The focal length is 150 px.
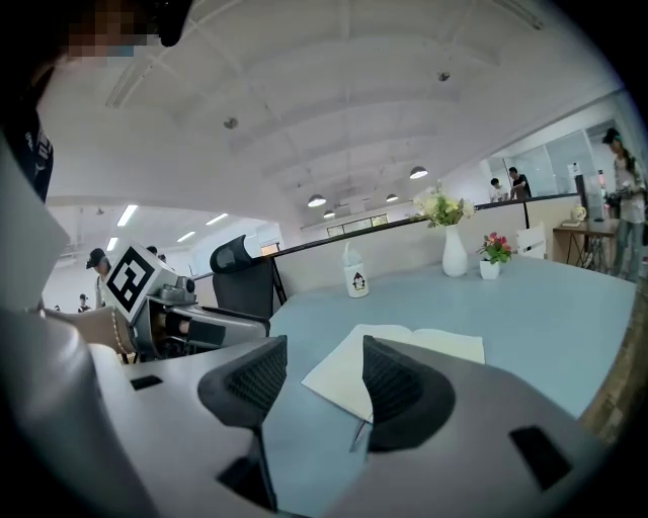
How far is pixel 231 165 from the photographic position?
275.8cm

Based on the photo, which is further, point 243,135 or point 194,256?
point 194,256

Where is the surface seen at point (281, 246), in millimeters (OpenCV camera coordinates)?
(-1447, -541, 5210)

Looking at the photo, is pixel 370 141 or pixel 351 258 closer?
pixel 351 258

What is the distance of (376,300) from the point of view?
509 millimetres

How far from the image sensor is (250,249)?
17.135 ft

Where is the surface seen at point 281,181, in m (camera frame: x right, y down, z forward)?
(-1.250, -2.422, 4.213)

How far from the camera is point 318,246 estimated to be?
795mm

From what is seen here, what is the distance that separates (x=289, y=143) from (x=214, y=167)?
5.714 feet

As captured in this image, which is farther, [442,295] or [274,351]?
[442,295]

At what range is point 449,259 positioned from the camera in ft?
1.612

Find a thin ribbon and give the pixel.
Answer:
(356, 436)

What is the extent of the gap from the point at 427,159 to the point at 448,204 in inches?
216.42

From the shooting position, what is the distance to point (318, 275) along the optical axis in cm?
81.7

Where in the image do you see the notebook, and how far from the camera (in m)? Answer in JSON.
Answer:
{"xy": [340, 371], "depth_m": 0.247}

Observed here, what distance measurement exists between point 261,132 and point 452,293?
12.721ft

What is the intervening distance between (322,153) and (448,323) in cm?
442.0

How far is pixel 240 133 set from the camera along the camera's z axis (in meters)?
2.327

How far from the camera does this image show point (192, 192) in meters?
2.059
